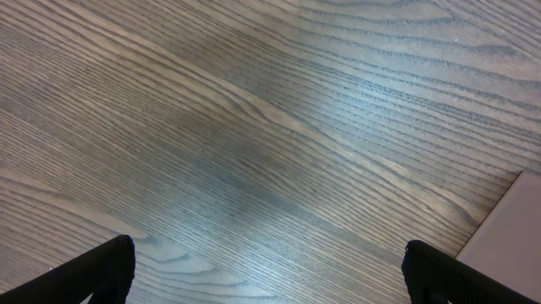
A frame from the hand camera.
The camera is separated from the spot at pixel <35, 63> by 23.5cm.
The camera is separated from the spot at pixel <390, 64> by 21.8cm.
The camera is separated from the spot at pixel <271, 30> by 21.9cm.
